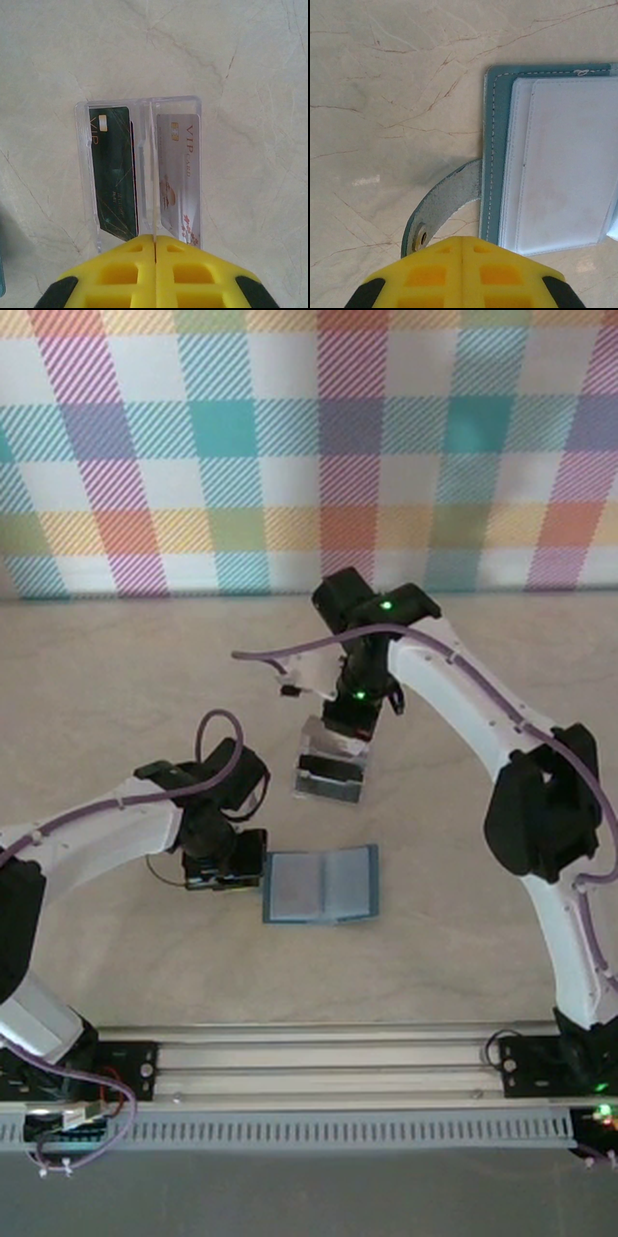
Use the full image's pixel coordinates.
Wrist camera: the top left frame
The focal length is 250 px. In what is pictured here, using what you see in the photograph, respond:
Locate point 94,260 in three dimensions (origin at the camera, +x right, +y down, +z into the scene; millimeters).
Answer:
(-17, 31, 71)

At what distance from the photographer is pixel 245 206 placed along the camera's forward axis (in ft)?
0.718

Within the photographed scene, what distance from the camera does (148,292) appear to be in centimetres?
5.7

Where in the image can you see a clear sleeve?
(145, 107)

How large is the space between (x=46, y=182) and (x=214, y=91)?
0.154 m

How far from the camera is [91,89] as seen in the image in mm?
194

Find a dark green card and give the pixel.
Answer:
(113,192)

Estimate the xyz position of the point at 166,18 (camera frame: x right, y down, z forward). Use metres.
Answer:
(0.010, -0.102, 0.188)

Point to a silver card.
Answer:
[179, 173]

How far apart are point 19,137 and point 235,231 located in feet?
0.647

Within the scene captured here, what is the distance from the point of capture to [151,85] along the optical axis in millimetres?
196

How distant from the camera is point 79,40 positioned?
18.7cm

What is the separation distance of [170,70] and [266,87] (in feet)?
0.258

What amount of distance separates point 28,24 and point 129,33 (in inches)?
2.93

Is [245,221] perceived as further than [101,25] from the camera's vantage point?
Yes

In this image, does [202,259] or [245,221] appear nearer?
[202,259]

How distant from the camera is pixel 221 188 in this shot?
214 millimetres

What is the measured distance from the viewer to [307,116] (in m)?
0.208

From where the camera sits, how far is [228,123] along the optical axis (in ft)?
0.673
